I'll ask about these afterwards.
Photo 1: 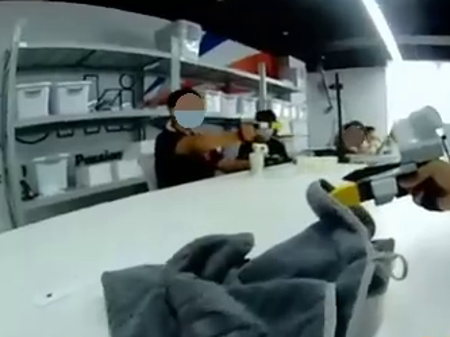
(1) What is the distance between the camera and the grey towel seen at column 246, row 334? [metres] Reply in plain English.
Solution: Roughly 0.17 metres from the viewpoint.
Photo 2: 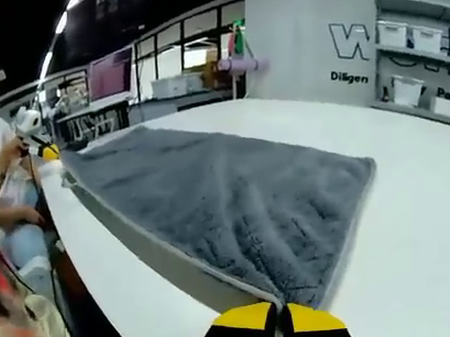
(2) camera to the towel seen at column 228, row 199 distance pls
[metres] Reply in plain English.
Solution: Looks like 0.25 metres.
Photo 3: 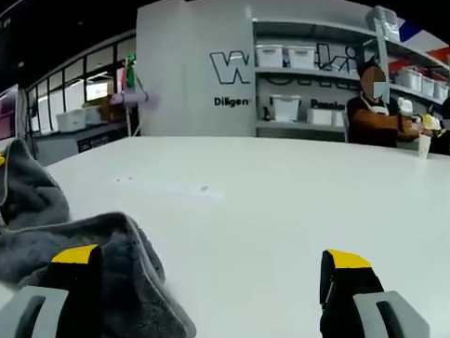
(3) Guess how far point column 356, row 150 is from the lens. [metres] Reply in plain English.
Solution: 0.72 metres.
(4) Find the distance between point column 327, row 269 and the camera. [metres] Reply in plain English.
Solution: It's 0.10 metres away.
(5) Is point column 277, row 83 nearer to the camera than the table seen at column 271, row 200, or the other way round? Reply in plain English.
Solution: The table seen at column 271, row 200 is the nearer one.
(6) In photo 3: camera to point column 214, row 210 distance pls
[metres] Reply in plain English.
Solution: Roughly 0.33 metres.
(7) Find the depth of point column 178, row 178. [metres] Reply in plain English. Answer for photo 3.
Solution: 0.47 metres.
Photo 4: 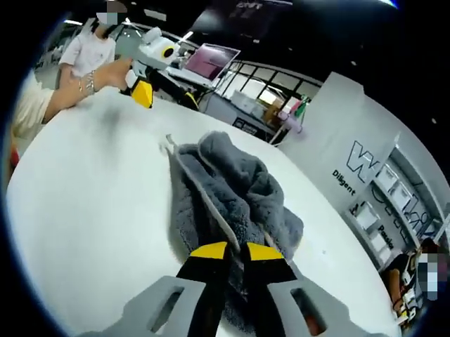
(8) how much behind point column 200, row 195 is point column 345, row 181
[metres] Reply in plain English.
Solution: Something like 1.77 metres.
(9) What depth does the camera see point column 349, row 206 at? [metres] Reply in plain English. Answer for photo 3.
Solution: The camera is 0.32 metres from point column 349, row 206.
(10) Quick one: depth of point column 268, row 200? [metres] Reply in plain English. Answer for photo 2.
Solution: Point column 268, row 200 sits about 0.24 metres away.
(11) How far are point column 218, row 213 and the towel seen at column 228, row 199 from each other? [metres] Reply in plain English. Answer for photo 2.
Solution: ~0.03 metres
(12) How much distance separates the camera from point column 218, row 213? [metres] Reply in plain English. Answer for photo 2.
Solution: Depth: 0.23 metres.
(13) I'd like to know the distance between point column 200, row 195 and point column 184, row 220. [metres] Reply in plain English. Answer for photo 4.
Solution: It comes to 0.04 metres.
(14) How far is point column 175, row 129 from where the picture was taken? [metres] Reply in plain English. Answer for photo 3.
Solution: That's 2.66 metres.
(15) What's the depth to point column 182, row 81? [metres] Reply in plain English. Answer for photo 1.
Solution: Close to 3.53 metres.
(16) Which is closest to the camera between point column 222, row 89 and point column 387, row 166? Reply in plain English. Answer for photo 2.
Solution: It looks like point column 387, row 166 is nearer.
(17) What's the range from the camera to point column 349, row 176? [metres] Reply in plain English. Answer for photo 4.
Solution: Looks like 1.90 metres.
